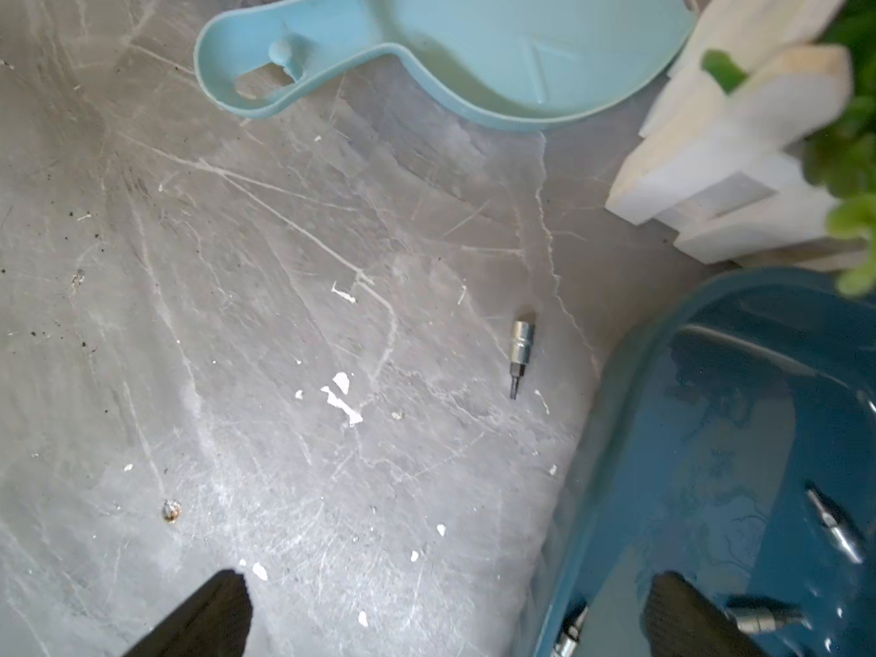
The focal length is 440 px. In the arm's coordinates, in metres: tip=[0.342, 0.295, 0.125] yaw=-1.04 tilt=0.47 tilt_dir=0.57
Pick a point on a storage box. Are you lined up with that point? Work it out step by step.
Storage box: at (750, 389)
Going straight down, the gripper lands at: (448, 456)
Error right in the picture: about 0.141 m
Error up in the picture: about 0.032 m
Picture right, in the arm's axes = (cos(yaw), sin(yaw)) = (cos(-1.04), sin(-1.04)) = (0.506, -0.862)
Picture up, in the arm's axes = (-sin(yaw), cos(yaw)) = (0.862, 0.506)
Move = error right * picture right + error up * picture up = 0.141 * (0.506, -0.862) + 0.032 * (0.862, 0.506) = (0.099, -0.105) m
New position = tip + move = (0.342, 0.295) + (0.099, -0.105) = (0.441, 0.190) m
Distance to move = sqrt(0.099^2 + (-0.105)^2) = 0.144 m
Lined up (within 0.02 m)? 0.144 >= 0.02, so no
